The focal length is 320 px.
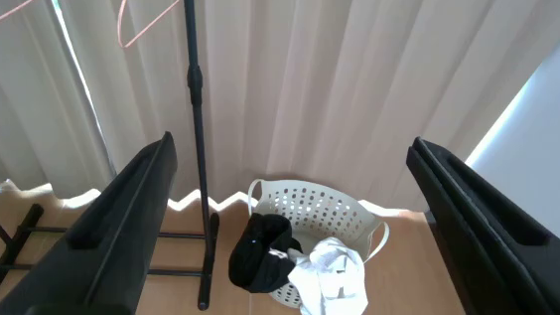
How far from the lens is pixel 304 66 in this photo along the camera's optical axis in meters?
1.007

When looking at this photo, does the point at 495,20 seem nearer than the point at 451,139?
Yes

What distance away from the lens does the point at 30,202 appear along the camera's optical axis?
137.5cm

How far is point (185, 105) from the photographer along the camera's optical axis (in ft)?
3.733

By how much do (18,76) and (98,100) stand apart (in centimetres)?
23.9

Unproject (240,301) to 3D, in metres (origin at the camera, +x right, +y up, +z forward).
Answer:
(-0.145, -0.535, 1.192)

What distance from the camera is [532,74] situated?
1029 mm

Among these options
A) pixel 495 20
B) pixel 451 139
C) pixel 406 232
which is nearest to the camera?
pixel 495 20

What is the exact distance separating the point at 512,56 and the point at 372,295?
0.957m

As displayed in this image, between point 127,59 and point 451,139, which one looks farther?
point 451,139

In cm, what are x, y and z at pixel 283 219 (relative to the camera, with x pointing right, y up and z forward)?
(1.1, -18.8, 99.3)

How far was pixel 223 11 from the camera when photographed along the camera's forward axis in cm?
85.9

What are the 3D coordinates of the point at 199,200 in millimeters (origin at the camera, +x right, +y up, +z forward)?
(-376, -198, 1501)

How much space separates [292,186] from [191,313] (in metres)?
0.583

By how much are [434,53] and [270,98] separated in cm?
51.4

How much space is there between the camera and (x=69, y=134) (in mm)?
1198

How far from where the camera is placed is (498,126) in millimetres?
1171

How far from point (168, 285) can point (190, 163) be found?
0.480 m

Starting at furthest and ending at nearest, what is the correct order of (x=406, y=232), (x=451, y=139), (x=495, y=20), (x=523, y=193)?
(x=406, y=232) > (x=451, y=139) > (x=523, y=193) > (x=495, y=20)

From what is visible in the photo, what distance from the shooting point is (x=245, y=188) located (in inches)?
57.21

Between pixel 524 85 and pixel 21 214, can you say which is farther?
pixel 21 214

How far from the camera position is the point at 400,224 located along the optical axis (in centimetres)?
156.0

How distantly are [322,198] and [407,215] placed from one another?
58.8cm
